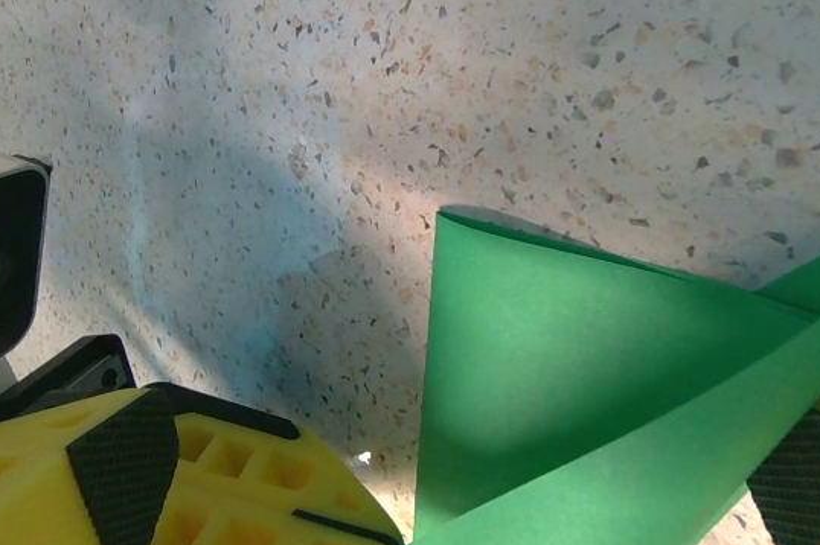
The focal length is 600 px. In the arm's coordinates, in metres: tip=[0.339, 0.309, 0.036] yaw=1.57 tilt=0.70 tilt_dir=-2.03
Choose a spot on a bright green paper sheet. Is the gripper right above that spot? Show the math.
Bright green paper sheet: pixel (607, 398)
Where the gripper would land: (539, 362)
Gap right in the image: about 0.014 m
Gap up in the image: about -0.002 m
Image right, in the arm's axes = (cos(yaw), sin(yaw)) = (cos(1.57), sin(1.57)) = (0.001, 1.000)
Image up, in the arm's axes = (-sin(yaw), cos(yaw)) = (-1.000, 0.001)
Move = gap right * image right + gap up * image up = 0.014 * (0.001, 1.000) + (-0.002) * (-1.000, 0.001) = (0.002, 0.014) m
Target = tip + move = (0.339, 0.309) + (0.002, 0.014) = (0.341, 0.323) m
Distance to move = sqrt(0.002^2 + 0.014^2) = 0.014 m
Lined up (within 0.02 m)? 0.014 < 0.02, so yes
